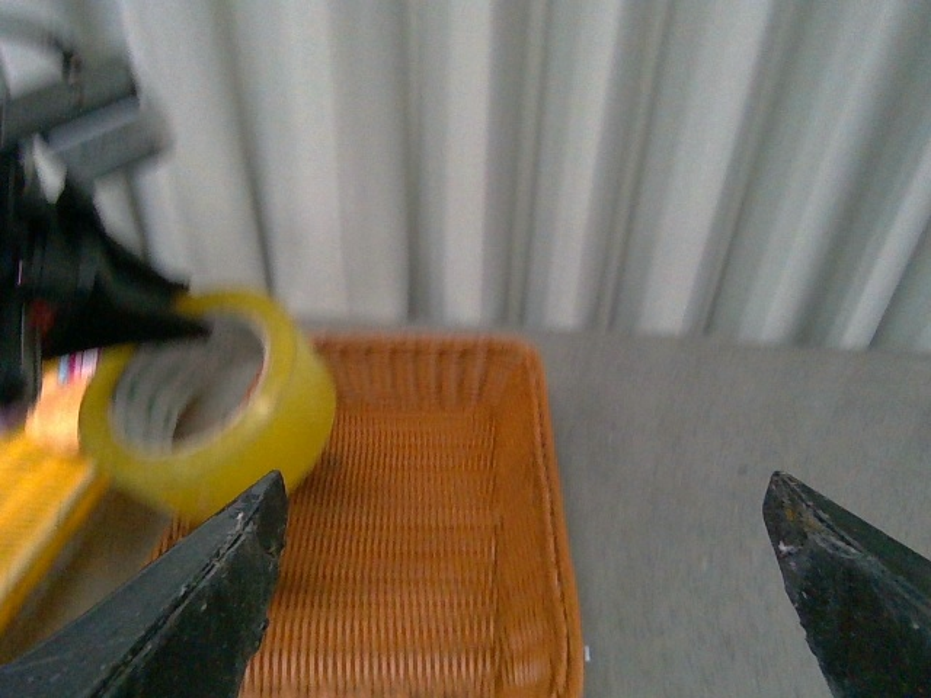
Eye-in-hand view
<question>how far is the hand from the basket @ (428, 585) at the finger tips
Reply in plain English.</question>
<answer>Straight-line range from the fingertips to the basket @ (428, 585): 31.5 cm.</answer>
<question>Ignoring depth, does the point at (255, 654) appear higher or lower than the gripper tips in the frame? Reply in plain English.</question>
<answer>The point at (255, 654) is lower in the frame.</answer>
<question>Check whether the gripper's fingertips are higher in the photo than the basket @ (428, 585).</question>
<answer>Yes.</answer>
